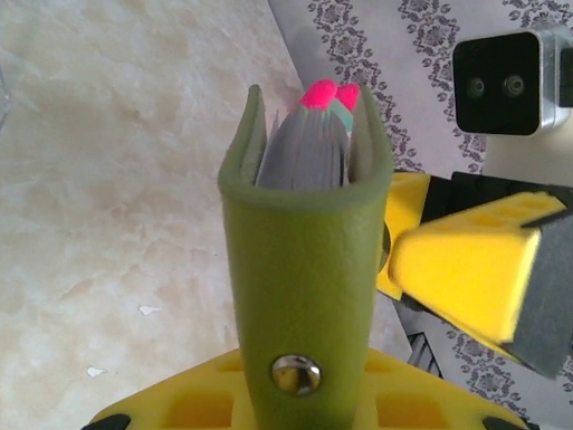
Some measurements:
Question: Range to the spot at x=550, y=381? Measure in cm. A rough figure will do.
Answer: 64 cm, roughly.

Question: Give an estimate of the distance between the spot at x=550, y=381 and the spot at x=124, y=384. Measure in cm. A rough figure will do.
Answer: Close to 64 cm.

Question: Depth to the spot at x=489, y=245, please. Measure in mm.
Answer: I'd say 119 mm.

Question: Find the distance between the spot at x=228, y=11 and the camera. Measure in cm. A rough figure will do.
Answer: 56 cm.

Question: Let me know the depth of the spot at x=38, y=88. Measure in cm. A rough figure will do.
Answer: It's about 28 cm away.

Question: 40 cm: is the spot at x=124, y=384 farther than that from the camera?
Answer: No

